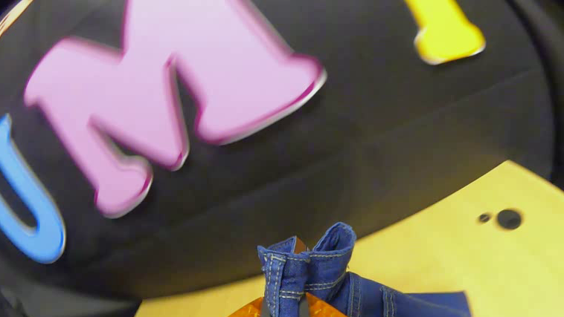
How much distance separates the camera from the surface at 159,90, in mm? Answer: 260 mm
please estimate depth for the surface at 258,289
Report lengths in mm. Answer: 381 mm
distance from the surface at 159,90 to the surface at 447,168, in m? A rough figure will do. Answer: 0.49 m
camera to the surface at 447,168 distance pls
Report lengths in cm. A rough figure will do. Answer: 37 cm
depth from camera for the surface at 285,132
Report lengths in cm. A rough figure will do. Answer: 32 cm
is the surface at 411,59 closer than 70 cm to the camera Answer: Yes
